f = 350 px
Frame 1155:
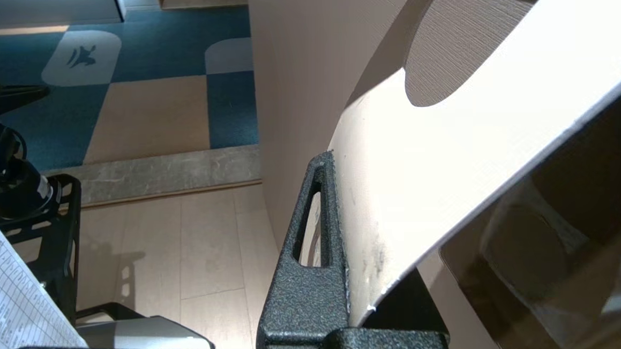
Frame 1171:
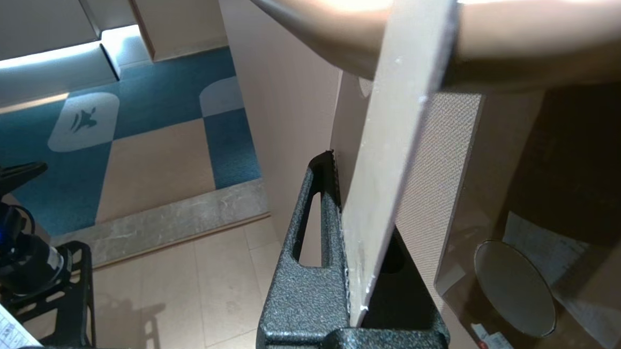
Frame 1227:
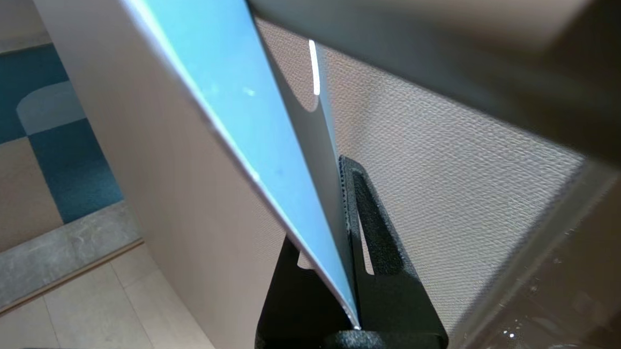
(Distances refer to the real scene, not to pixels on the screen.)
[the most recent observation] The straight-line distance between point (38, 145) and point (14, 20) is 134.4 centimeters.
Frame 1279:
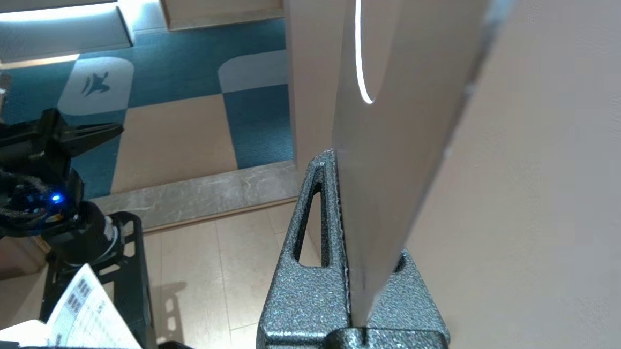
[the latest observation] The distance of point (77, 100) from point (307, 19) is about 189.4 centimeters.
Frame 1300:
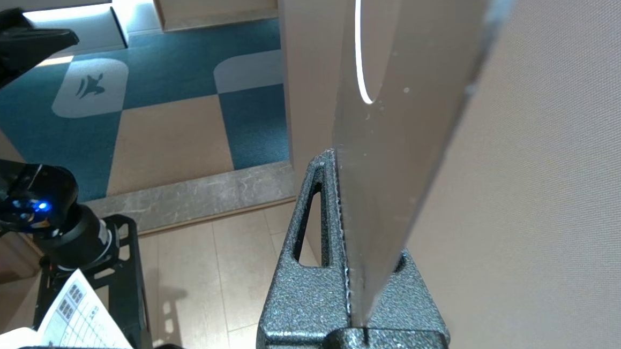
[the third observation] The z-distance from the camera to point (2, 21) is 224.2 centimeters.
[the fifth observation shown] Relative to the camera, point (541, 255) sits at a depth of 28.0 centimeters.
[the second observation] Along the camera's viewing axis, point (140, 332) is 107.7 centimeters out.
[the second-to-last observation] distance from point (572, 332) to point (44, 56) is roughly 312.8 centimeters
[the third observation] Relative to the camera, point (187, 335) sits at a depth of 96.1 centimeters.
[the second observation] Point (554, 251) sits 10.2 centimeters from the camera.
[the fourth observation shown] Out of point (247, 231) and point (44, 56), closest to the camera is point (247, 231).
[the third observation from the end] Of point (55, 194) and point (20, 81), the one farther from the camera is point (20, 81).
